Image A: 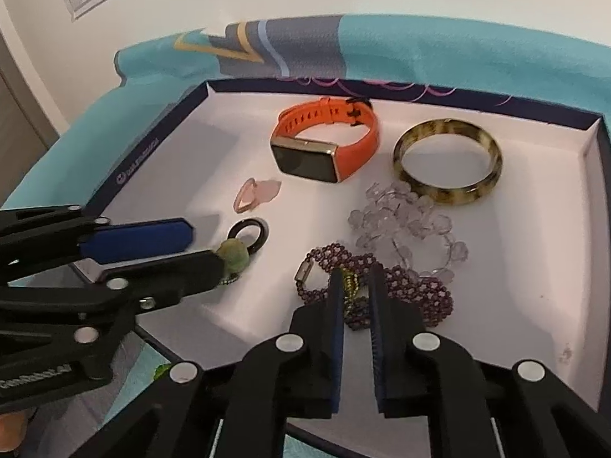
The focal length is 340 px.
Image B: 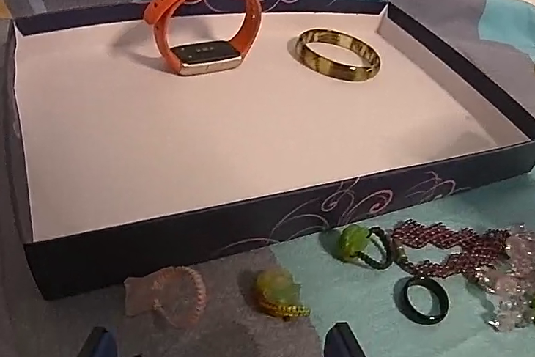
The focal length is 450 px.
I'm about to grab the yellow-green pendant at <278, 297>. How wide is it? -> I'd put it at 1.8 cm.
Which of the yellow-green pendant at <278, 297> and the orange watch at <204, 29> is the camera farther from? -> the orange watch
